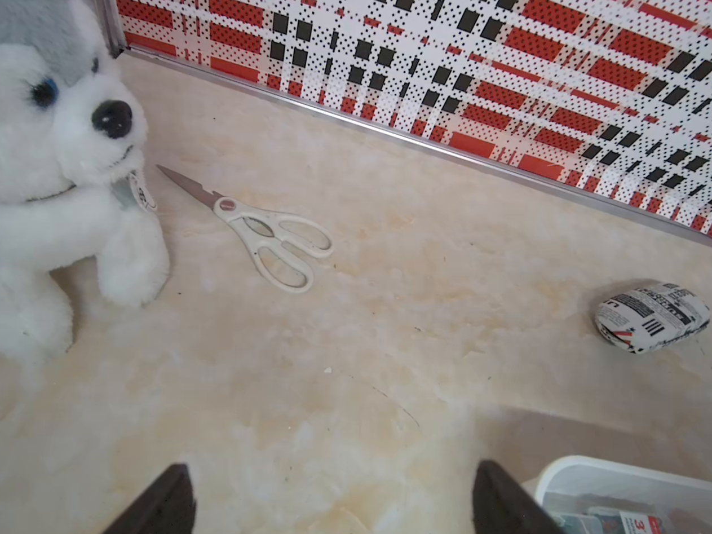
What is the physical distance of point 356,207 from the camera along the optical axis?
43.3cm

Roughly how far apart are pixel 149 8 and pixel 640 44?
1.955ft

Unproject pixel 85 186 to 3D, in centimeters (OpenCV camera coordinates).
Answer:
(-16.1, -4.5, 21.6)

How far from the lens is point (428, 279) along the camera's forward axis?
0.408 m

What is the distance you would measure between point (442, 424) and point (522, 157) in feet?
1.428

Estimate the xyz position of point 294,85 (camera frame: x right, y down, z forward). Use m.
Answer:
(-0.089, -0.242, 0.536)

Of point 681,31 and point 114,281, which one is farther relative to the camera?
point 681,31

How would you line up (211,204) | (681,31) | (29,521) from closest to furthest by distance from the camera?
(29,521) < (211,204) < (681,31)

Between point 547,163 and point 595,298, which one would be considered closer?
point 595,298

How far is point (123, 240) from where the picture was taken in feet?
0.860

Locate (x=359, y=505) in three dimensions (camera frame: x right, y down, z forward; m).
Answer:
(0.002, 0.162, 0.277)

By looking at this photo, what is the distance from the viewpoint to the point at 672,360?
1.467 ft

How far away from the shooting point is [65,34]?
0.163m

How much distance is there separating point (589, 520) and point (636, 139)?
1.599ft

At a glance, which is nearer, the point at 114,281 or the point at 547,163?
the point at 114,281

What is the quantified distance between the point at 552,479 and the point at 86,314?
0.360 metres

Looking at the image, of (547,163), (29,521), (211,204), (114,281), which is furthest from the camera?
(547,163)

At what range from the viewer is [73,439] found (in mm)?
243

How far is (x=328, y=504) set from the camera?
0.271 metres

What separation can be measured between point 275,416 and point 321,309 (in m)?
0.099

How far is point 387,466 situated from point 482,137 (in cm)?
46.3

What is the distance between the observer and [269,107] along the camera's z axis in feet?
1.569

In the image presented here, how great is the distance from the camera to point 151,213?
0.914 feet
